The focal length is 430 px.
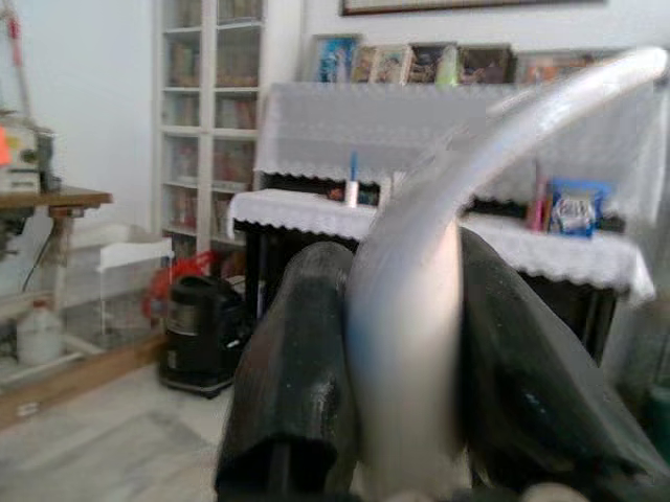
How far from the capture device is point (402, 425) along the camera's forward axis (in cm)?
6.6

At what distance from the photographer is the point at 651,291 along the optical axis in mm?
1116

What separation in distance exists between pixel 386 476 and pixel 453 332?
0.026 meters

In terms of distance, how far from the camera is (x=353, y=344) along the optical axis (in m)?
0.066

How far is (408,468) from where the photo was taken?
67 mm

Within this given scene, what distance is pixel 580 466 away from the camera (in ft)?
0.290

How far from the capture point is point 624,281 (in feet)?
3.658

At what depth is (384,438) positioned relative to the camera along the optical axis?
0.221 feet

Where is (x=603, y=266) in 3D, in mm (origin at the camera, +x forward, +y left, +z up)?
(1139, -724, -57)

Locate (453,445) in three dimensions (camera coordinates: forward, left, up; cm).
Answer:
(6.7, -1.9, -3.2)

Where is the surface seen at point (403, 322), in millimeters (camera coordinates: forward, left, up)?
(64, -10, -12)

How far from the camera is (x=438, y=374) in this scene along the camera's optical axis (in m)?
0.065

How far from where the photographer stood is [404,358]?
0.064 metres

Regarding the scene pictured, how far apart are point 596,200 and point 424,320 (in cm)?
135.4
